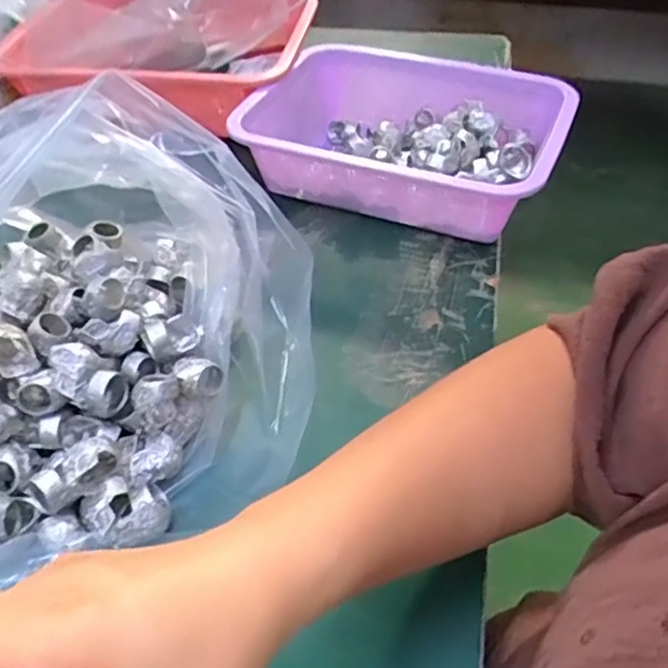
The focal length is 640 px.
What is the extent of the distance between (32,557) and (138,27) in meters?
0.50

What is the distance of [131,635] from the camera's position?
18.2 centimetres

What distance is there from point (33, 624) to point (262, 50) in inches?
25.90

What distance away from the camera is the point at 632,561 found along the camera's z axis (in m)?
0.23

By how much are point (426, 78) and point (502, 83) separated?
0.07 metres

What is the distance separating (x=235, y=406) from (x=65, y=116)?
0.20 m

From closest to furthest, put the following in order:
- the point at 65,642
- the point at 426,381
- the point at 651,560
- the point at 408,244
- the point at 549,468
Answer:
the point at 65,642
the point at 651,560
the point at 549,468
the point at 426,381
the point at 408,244

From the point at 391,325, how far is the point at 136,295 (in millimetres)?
180

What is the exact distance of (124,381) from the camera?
0.38m

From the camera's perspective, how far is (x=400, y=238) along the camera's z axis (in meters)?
0.53

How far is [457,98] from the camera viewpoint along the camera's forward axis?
0.61 metres

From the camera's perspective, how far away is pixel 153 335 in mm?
367

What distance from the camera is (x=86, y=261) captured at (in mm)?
409

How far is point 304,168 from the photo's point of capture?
0.52 meters

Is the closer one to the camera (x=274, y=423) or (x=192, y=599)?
(x=192, y=599)

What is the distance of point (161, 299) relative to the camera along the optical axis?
426 millimetres

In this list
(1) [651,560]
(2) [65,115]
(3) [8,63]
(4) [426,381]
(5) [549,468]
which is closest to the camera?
(1) [651,560]

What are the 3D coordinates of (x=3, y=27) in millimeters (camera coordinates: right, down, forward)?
(-349, -324, 672)

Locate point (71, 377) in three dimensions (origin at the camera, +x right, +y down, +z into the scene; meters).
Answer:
(-0.147, 0.024, 0.357)

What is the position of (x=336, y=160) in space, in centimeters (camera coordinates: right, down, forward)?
(0.2, -13.4, 49.1)

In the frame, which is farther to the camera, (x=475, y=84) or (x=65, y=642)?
(x=475, y=84)

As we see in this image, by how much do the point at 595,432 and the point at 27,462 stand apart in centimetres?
29.4

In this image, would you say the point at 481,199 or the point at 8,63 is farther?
the point at 8,63
